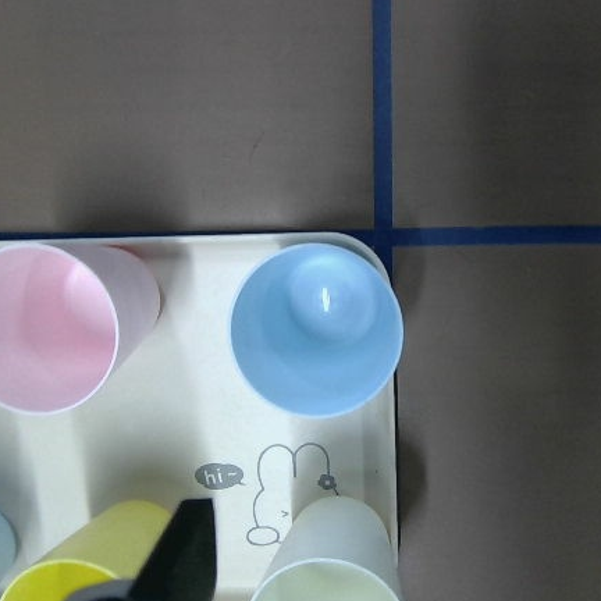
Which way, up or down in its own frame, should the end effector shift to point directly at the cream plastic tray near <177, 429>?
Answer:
down
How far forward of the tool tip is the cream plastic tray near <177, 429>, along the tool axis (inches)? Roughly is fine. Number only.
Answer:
8
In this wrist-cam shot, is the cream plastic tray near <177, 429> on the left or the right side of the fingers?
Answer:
left
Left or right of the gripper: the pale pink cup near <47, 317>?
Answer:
left
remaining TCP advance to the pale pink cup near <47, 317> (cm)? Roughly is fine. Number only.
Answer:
18
